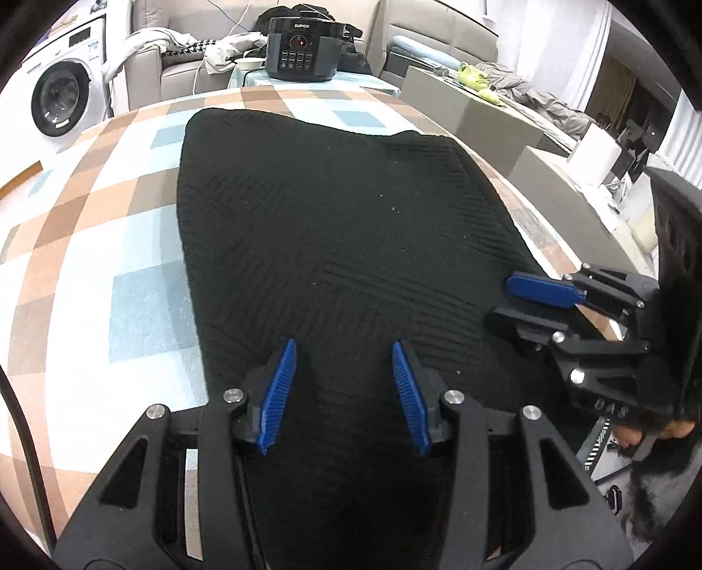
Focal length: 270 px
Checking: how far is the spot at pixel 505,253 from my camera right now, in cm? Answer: ~19.0 centimeters
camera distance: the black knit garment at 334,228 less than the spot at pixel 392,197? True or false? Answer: true
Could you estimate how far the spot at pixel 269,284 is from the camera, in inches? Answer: ~5.6 inches
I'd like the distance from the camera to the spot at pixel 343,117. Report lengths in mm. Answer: ~350 millimeters
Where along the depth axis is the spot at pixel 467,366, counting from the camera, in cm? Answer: ~13.3 centimeters
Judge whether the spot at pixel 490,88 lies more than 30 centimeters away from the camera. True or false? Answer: true
